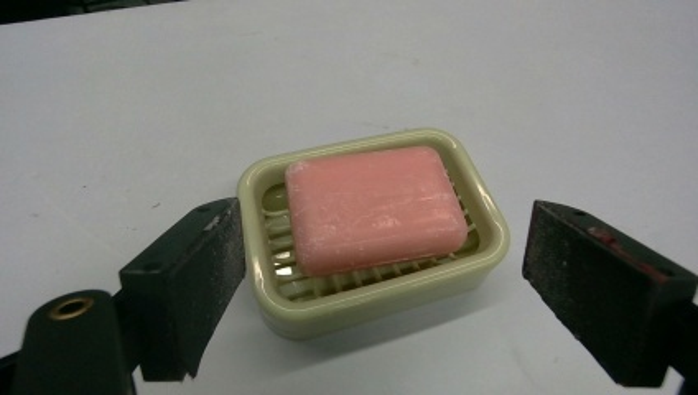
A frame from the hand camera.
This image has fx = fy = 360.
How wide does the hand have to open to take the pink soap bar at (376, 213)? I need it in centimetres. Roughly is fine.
Approximately 5 centimetres
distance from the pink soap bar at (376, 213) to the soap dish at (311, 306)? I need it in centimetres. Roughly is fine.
Approximately 5 centimetres
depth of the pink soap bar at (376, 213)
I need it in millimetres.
Approximately 155 millimetres
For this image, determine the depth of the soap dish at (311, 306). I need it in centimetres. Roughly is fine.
Approximately 15 centimetres
